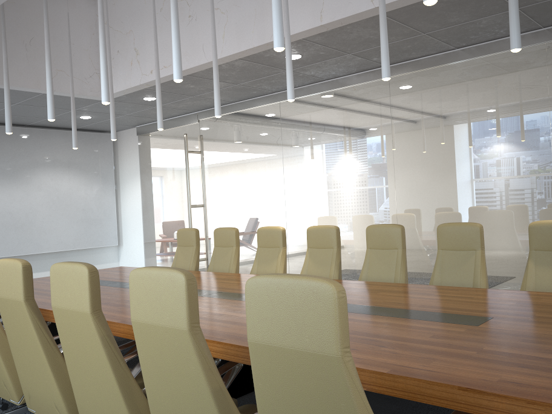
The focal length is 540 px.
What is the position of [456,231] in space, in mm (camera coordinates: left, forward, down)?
(-1694, 5072, 230)

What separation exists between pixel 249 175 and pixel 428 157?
328cm

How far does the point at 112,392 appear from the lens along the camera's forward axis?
2.93 m

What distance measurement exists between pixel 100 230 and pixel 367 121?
6.59 metres

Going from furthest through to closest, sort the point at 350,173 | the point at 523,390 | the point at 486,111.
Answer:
the point at 350,173, the point at 486,111, the point at 523,390

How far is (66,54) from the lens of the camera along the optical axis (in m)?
7.91

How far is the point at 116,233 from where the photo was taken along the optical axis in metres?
11.8

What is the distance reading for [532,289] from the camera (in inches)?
182

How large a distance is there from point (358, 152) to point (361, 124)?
16.2 inches

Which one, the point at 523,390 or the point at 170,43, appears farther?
the point at 170,43

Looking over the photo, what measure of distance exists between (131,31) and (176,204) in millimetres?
3814

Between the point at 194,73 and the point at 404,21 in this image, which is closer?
the point at 404,21

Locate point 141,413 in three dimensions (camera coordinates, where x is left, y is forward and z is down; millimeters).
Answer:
(736, 2948, 1131)

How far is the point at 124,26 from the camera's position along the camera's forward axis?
7825 mm

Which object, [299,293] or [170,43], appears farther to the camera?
[170,43]

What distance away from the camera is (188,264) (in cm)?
756

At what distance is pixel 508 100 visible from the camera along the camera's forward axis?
6.43m

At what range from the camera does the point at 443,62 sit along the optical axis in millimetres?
6897

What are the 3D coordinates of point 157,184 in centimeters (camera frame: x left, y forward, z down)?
(245, 1100, -47)

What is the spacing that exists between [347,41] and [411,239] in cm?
280

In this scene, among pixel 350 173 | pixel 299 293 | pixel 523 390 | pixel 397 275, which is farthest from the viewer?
pixel 350 173

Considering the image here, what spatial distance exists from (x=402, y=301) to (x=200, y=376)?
211cm

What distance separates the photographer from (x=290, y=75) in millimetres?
4975
